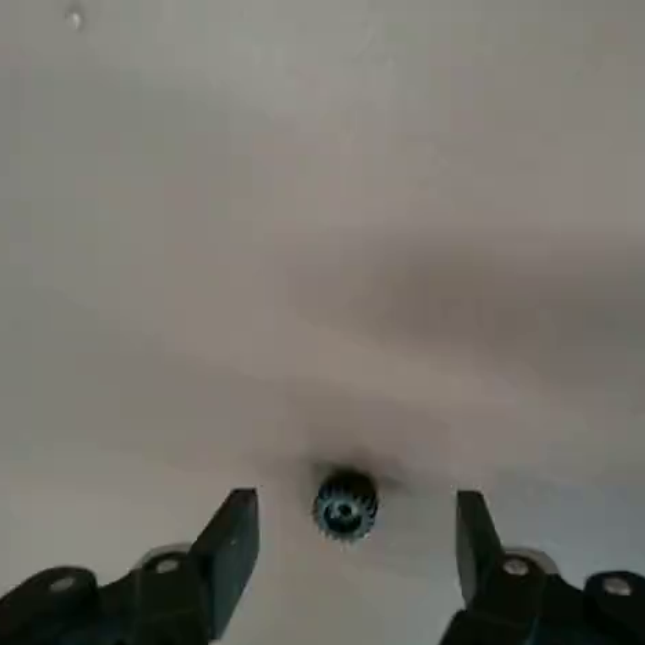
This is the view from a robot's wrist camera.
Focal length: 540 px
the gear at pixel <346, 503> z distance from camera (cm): 18.2
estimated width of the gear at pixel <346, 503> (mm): 21
